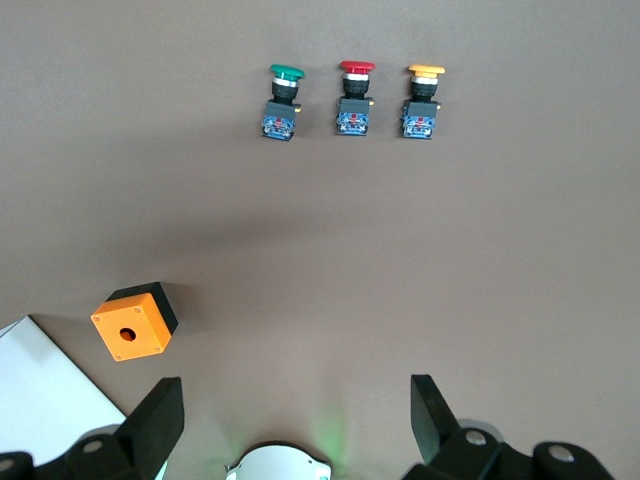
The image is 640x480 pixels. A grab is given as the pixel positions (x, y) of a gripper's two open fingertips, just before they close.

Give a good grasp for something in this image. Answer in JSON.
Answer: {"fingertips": [[260, 98], [309, 108]]}

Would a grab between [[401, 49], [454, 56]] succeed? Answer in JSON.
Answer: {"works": false, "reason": "slips"}

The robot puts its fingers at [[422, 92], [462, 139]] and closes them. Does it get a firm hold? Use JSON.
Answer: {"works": false, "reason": "finger_hits_object"}

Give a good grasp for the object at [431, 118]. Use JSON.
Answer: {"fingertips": [[394, 100], [445, 104]]}

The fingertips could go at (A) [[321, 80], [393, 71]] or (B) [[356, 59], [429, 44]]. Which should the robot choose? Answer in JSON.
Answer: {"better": "A", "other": "finger_hits_object"}

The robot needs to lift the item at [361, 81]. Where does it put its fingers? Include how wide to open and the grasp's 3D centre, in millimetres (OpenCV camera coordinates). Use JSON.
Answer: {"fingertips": [[330, 97], [380, 100]], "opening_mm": 57, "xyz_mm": [38, -163, 441]}

